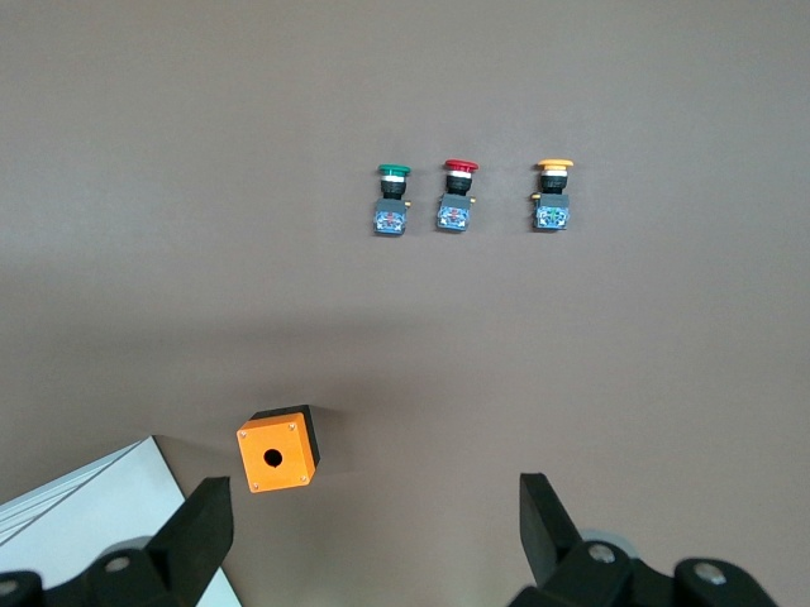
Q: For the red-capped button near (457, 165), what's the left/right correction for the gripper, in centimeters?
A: right by 7.0 centimeters
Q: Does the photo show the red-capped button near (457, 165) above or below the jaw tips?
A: above
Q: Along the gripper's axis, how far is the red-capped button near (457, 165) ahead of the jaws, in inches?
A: 16.0 inches
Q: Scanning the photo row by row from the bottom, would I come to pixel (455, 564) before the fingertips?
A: yes
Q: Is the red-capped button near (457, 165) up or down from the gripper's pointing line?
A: up
